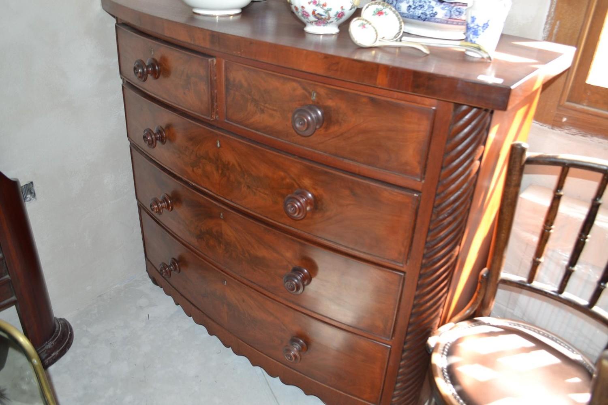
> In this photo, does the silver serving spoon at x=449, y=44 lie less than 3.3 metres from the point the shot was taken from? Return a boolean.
true
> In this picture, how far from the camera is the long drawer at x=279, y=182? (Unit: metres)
It's about 1.807 metres away.
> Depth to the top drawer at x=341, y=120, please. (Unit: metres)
1.639 metres, roughly.
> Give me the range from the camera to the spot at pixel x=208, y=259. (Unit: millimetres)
The spot at pixel x=208, y=259 sits about 2150 millimetres away.
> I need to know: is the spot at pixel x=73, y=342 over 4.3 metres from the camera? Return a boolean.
false
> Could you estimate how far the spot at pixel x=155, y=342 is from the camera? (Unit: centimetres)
About 238.7 centimetres from the camera.
